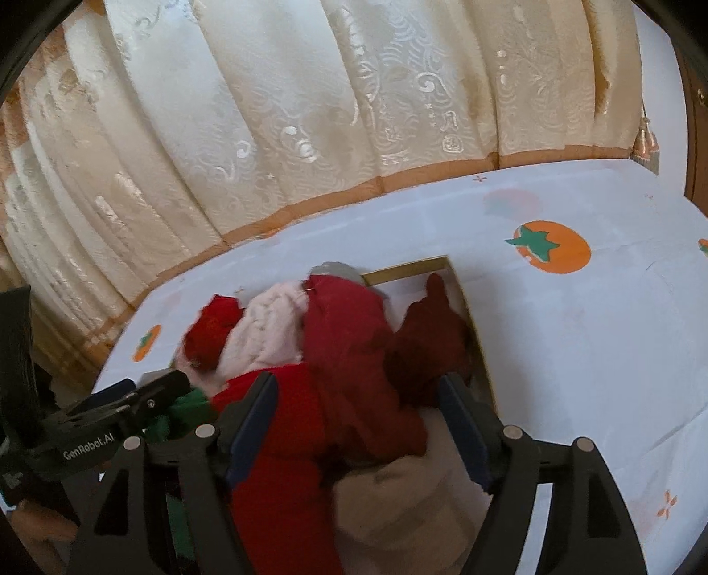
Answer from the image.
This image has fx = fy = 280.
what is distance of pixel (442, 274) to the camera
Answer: approx. 0.218 meters
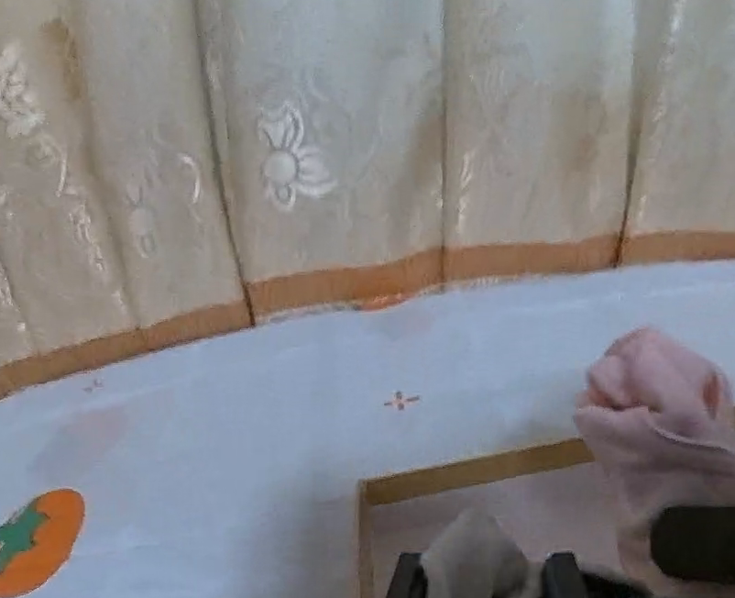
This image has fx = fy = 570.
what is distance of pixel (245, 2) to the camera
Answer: approx. 0.347 meters
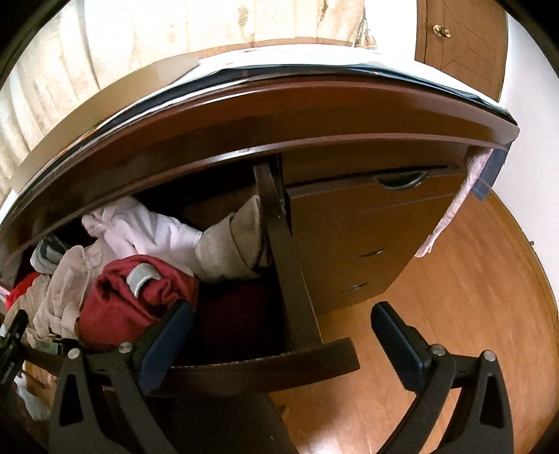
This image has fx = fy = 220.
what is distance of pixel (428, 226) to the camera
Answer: approx. 0.342 meters
